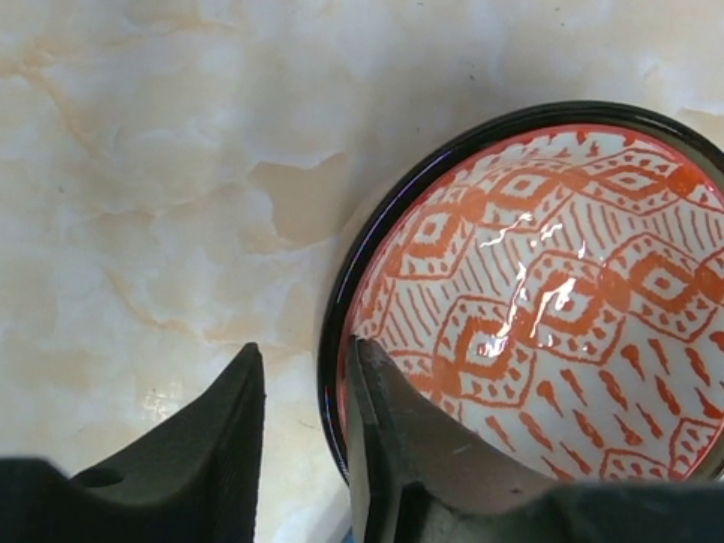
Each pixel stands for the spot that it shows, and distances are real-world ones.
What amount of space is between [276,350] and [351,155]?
0.230ft

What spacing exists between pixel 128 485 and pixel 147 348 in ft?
0.48

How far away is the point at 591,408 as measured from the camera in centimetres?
18.3

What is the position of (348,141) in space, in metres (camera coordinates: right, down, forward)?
(-0.005, -0.042, 0.209)

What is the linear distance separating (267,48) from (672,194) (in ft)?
0.40

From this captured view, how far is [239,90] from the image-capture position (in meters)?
0.20

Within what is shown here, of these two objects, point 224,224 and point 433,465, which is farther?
point 224,224

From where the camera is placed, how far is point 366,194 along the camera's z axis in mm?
215

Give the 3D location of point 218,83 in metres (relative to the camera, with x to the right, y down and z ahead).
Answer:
(-0.044, -0.058, 0.195)

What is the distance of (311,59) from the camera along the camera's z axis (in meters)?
0.20

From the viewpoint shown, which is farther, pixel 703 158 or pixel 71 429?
pixel 71 429

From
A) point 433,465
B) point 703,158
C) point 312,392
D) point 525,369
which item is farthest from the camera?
point 312,392

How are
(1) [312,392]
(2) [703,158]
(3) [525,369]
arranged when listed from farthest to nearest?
(1) [312,392] → (3) [525,369] → (2) [703,158]

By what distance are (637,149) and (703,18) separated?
98 mm

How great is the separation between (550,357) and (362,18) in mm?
116

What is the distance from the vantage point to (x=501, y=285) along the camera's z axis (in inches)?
7.04

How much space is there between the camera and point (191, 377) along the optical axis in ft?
0.71

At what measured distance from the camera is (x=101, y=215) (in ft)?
0.64

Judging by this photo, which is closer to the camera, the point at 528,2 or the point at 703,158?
the point at 703,158

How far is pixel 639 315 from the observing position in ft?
0.59

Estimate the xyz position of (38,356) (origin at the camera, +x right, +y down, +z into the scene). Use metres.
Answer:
(-0.105, 0.027, 0.202)

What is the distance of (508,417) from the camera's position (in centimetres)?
18.7

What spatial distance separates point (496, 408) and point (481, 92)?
0.10 m
